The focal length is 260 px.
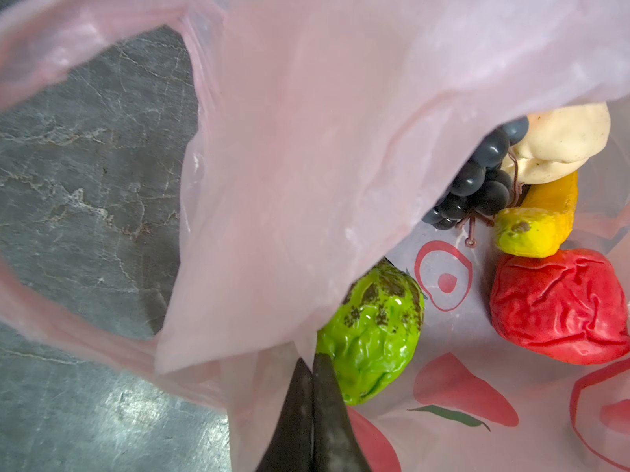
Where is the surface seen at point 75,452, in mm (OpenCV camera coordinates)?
(-109, 92, 124)

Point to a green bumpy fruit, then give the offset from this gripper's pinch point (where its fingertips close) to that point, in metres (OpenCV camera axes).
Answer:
(372, 332), offset (0.023, -0.011, 0.010)

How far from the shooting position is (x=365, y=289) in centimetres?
10.8

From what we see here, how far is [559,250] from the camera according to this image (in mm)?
161

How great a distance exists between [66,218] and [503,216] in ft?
0.75

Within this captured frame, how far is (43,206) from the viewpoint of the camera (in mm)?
127

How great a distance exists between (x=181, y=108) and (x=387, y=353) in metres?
0.16

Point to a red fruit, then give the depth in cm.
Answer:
(558, 304), 15.7 cm

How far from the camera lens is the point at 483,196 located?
5.87 inches

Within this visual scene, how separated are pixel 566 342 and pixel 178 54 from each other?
276 mm

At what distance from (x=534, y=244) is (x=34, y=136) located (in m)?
0.26

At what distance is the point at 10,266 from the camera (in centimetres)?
12.2

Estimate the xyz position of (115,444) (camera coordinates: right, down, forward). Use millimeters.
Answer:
(-95, 92, 129)

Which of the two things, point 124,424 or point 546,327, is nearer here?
point 124,424

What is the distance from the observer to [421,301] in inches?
4.82

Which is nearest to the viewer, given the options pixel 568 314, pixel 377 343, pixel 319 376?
pixel 319 376

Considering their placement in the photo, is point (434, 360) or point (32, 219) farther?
point (434, 360)

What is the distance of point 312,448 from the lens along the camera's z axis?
0.219 ft

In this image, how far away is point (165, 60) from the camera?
0.15 metres
